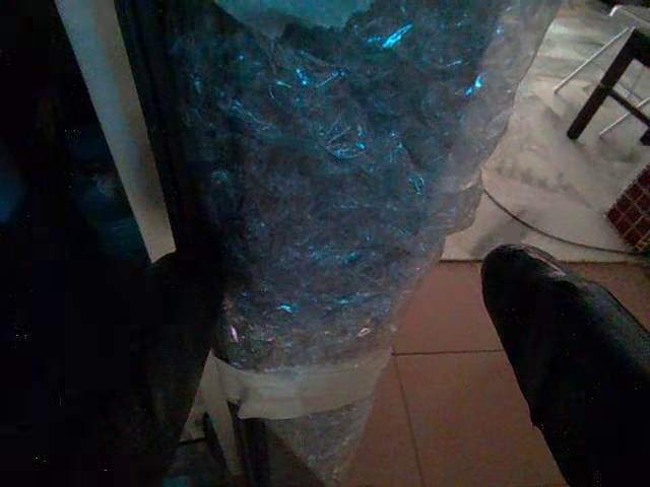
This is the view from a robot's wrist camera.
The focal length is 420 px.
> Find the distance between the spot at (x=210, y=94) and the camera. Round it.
Depth: 7 centimeters.
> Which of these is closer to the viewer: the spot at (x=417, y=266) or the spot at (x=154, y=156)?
It looks like the spot at (x=154, y=156) is nearer.
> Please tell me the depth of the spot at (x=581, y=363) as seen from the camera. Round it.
Estimated at 7 centimeters.
